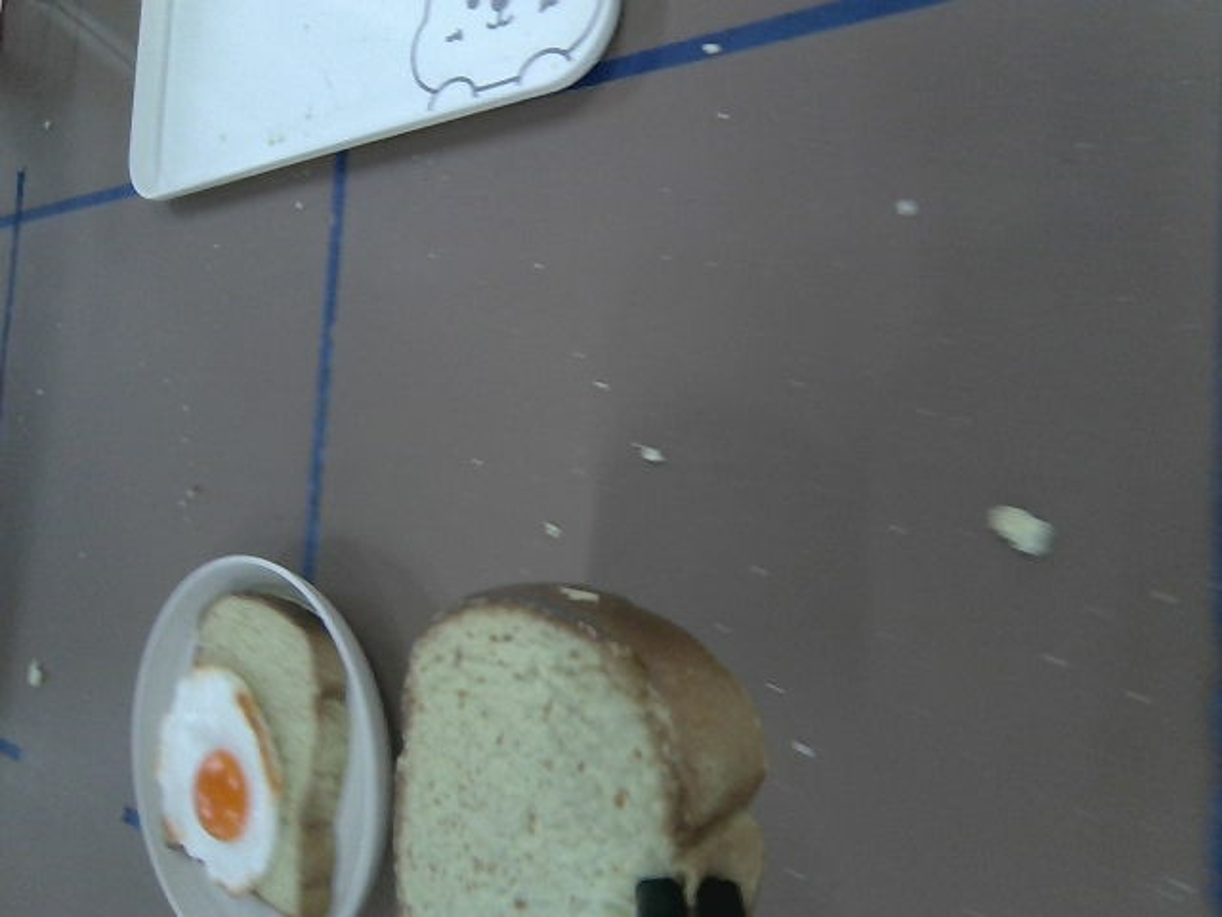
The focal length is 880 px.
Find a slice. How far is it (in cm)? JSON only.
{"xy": [583, 755], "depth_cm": 15.0}
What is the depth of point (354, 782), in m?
0.412
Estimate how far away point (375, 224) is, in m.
0.448
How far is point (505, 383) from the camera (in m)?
0.391
